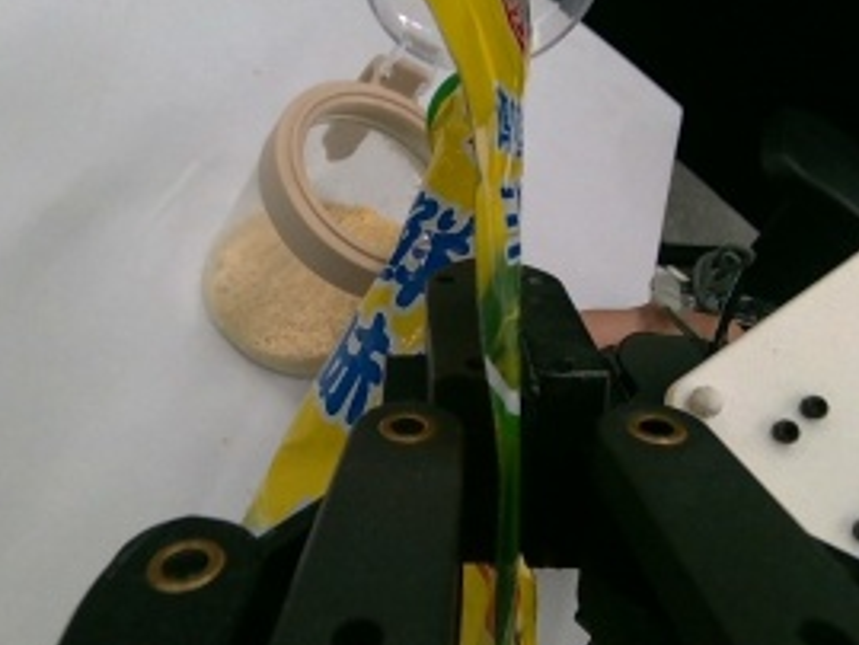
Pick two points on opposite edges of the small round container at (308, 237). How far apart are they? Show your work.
Actual size ~ 12.4 cm
Opposite edges: (248, 354), (394, 63)
Size in the image = sqrt((394 - 248)**2 + (354 - 63)**2) = 326 px
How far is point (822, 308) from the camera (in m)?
0.124
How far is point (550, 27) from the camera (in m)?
0.238
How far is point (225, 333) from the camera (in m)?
0.278
